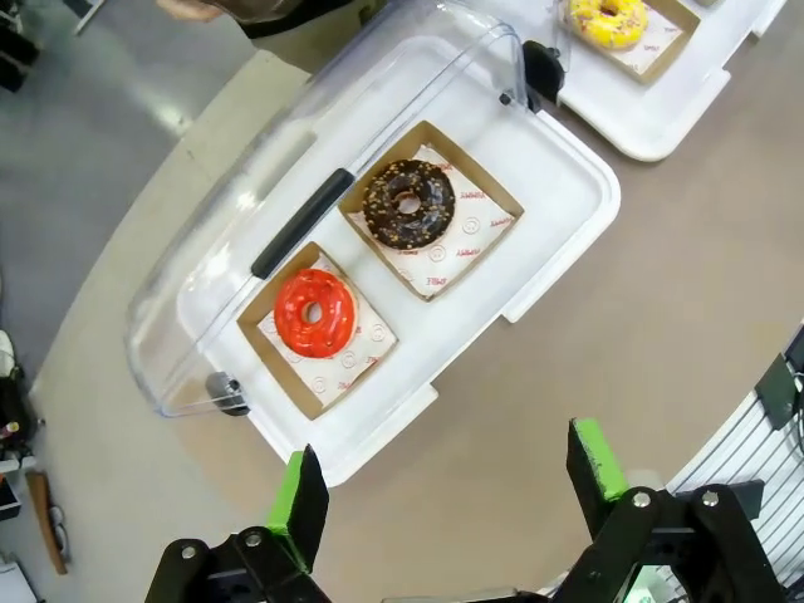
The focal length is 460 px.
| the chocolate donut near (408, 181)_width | 0.091 m. |
